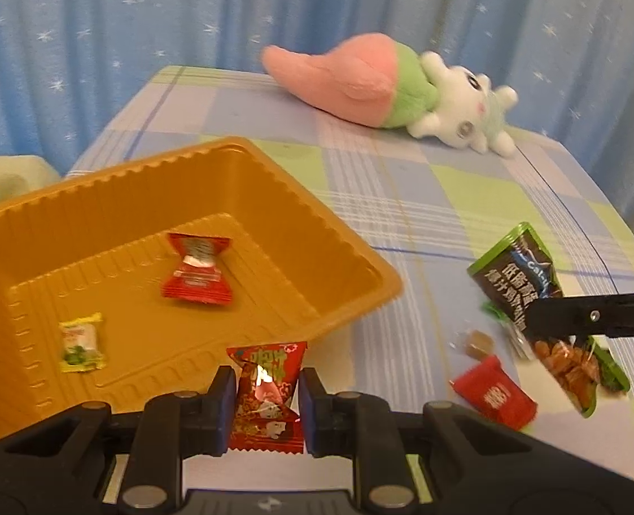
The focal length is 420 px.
How far is the plush toy at (391, 87) beyond the small brown candy at (477, 349) as seen from the camera (centimetres)?
Answer: Just about 18.5 centimeters.
Depth ordering question: the yellow-green candy at (83, 341) in front of point (326, 76) relative to the camera?
Answer: yep
Find which of the red candy wrapper at (265, 396) and the red packet at (493, 396) lies farther from the camera.
Answer: The red packet, by depth.
distance from the small brown candy at (477, 349) to the red candy wrapper at (265, 396) (centimetres)?
Answer: It comes to 23.4 centimeters.
Which one is deeper in the image, the orange tray at (14, 232) or point (367, 435)?
Answer: The more distant is the orange tray at (14, 232).
